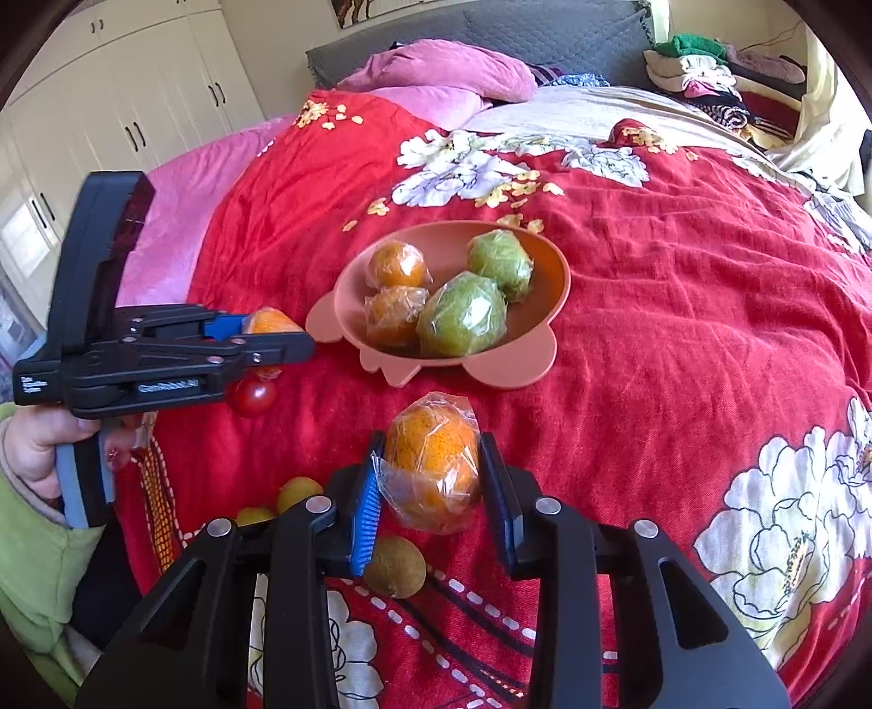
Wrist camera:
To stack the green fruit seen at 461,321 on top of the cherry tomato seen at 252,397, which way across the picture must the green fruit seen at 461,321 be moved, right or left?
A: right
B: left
B
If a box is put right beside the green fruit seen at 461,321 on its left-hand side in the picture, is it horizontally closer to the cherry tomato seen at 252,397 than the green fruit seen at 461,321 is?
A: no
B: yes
B
